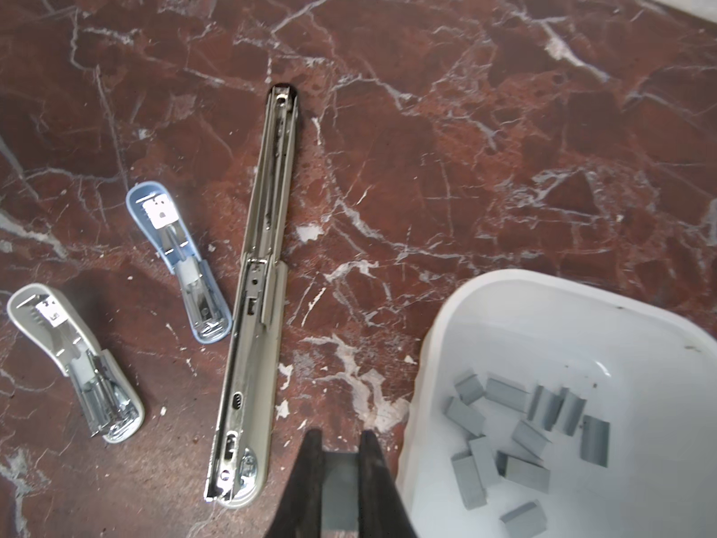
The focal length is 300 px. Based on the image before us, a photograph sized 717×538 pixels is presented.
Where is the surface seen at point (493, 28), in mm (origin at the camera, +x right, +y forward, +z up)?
(131, 310, 220)

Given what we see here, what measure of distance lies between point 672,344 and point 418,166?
189mm

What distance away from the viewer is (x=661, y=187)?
0.274 meters

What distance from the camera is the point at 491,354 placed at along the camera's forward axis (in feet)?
0.727

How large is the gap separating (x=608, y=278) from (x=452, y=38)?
0.245 m

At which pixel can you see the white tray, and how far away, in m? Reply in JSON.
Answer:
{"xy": [433, 337], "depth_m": 0.162}

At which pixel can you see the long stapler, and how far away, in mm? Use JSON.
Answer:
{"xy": [256, 298], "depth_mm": 199}

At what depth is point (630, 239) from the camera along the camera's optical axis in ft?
0.850

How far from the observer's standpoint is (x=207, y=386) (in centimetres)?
20.7

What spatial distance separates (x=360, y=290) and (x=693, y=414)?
0.189 meters

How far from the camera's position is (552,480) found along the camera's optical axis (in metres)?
0.203

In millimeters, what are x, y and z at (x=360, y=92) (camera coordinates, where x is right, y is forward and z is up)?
(0, 281, 152)

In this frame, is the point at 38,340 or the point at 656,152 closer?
the point at 38,340

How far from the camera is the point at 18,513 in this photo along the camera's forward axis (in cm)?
17.8

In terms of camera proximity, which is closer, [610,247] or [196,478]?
[196,478]

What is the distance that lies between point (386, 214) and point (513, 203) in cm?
10.5

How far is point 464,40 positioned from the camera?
0.998 feet

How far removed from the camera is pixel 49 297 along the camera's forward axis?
185mm

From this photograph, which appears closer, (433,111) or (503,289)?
(503,289)
